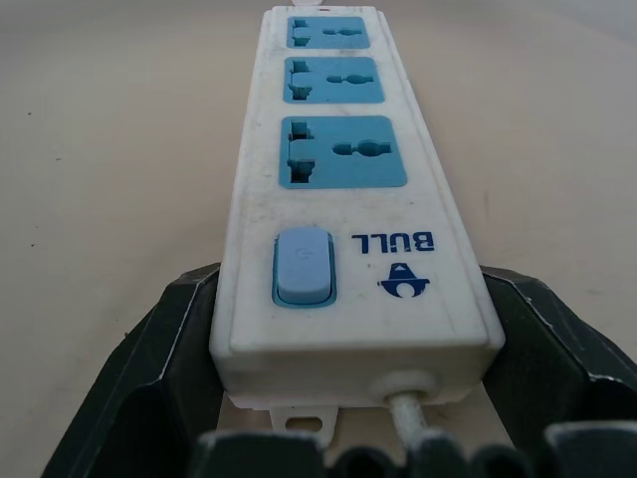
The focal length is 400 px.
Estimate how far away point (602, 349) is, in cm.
6.1
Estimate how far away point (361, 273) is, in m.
0.079
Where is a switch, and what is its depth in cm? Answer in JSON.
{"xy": [304, 268], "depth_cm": 7.6}
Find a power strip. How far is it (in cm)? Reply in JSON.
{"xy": [354, 301], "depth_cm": 7.5}
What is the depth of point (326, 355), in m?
0.071
